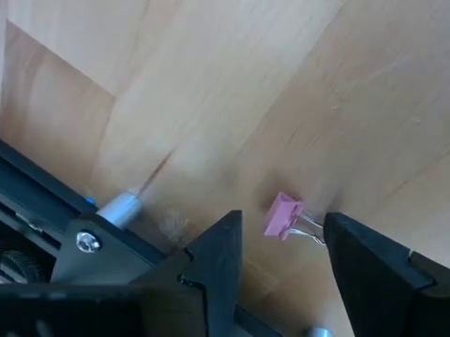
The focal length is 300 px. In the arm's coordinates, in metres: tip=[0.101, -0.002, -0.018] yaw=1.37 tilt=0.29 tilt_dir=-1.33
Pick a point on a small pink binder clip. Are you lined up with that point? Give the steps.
Small pink binder clip: at (281, 217)
Where the gripper would land: (278, 224)
Gap right in the picture ~ 0.002 m
Gap up in the picture ~ 0.005 m
Picture right, in the arm's axes = (cos(yaw), sin(yaw)) = (cos(1.37), sin(1.37)) = (0.199, 0.980)
Picture up, in the arm's axes = (-sin(yaw), cos(yaw)) = (-0.980, 0.199)
Move = gap right * picture right + gap up * picture up = 0.002 * (0.199, 0.980) + 0.005 * (-0.980, 0.199) = (-0.005, 0.003) m
Target = tip + move = (0.101, -0.002) + (-0.005, 0.003) = (0.096, 0.001) m
Length of the move = sqrt((-0.005)**2 + 0.003**2) = 0.006 m
Lined up (within 0.02 m)? 0.006 < 0.02, so yes
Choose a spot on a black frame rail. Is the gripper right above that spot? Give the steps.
Black frame rail: at (22, 173)
Where the gripper would land: (278, 224)
Gap right in the picture ~ -0.107 m
Gap up in the picture ~ 0.010 m
Picture right, in the arm's axes = (cos(yaw), sin(yaw)) = (cos(1.37), sin(1.37)) = (0.199, 0.980)
Picture up, in the arm's axes = (-sin(yaw), cos(yaw)) = (-0.980, 0.199)
Move = gap right * picture right + gap up * picture up = -0.107 * (0.199, 0.980) + 0.010 * (-0.980, 0.199) = (-0.031, -0.103) m
Target = tip + move = (0.101, -0.002) + (-0.031, -0.103) = (0.070, -0.105) m
Length of the move = sqrt((-0.031)**2 + (-0.103)**2) = 0.108 m
Lined up (within 0.02 m)? 0.108 >= 0.02, so no
